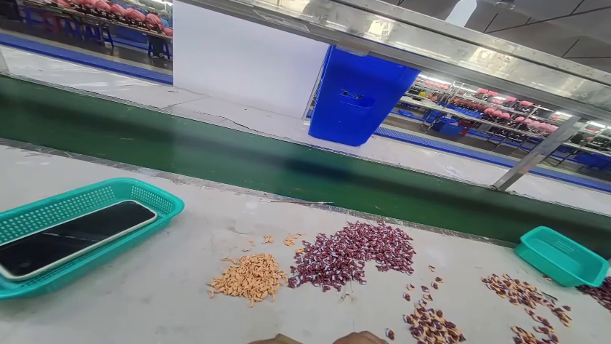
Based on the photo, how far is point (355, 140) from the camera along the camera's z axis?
1.02 meters

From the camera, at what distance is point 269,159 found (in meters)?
0.72

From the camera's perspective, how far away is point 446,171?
1028 mm

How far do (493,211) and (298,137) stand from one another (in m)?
0.81

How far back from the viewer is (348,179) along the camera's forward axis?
2.376ft

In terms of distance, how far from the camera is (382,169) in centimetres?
87.6

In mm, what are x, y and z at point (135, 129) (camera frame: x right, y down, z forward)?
(-529, -176, 751)

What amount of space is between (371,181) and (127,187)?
631 mm

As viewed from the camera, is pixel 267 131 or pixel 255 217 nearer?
pixel 255 217

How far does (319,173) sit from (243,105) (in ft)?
2.51

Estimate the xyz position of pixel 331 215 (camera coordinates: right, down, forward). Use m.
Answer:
(0.063, 0.132, 0.537)

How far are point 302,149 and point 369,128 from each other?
1.129 ft

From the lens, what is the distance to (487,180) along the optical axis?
105.3 centimetres

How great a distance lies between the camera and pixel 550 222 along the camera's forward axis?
846 mm

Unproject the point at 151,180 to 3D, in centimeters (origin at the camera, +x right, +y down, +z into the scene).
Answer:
(-32.7, 2.3, 52.0)

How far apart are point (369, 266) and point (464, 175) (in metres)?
0.90

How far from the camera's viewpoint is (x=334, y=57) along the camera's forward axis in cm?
74.6

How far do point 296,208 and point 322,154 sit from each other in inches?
15.22

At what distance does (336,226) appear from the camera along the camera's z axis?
0.51 metres
